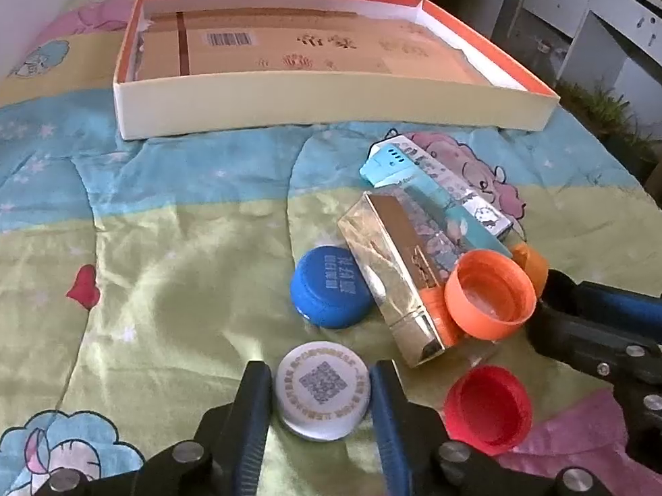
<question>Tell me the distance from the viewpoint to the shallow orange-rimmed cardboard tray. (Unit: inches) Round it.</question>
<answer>10 inches</answer>
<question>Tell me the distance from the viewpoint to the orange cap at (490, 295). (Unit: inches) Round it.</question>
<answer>5 inches</answer>
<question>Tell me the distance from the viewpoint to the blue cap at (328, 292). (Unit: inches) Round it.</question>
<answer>6 inches</answer>
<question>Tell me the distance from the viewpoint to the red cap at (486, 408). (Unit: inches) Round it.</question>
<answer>5 inches</answer>
